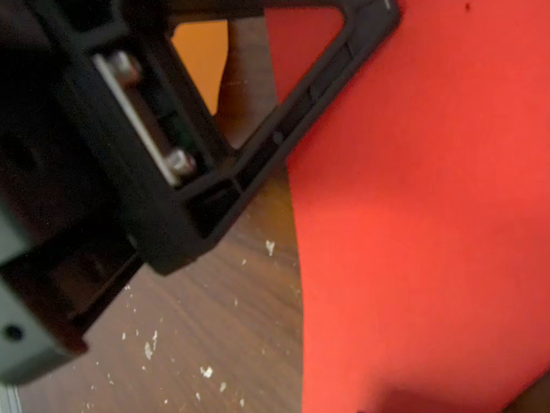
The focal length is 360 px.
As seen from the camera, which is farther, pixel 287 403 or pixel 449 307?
pixel 287 403

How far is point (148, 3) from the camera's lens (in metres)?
0.090

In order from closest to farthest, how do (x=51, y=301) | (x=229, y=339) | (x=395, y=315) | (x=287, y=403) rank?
(x=51, y=301), (x=395, y=315), (x=287, y=403), (x=229, y=339)

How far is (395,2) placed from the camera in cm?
9.6

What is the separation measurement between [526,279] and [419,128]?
44mm

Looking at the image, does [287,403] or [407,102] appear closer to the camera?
[407,102]

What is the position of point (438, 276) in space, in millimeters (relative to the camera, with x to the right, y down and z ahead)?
(41, 16, 84)

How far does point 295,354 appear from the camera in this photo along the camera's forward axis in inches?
4.82

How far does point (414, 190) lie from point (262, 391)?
0.090 meters

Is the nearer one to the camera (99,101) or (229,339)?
(99,101)

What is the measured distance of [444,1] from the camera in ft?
0.296

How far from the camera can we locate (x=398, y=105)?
0.323ft

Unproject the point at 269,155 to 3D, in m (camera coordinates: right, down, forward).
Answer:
(0.000, -0.012, 0.100)

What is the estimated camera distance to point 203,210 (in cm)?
9.7

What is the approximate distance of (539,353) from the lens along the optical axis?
6.5 centimetres

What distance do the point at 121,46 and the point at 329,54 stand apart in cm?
4.8

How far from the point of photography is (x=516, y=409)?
67mm

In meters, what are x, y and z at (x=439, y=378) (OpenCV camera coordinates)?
(0.040, 0.039, 0.080)

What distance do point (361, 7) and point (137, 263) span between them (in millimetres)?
85

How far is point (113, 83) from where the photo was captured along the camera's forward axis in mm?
84

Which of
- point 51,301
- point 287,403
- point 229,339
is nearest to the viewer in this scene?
point 51,301

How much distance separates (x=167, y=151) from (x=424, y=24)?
0.238ft

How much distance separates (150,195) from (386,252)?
6.1cm
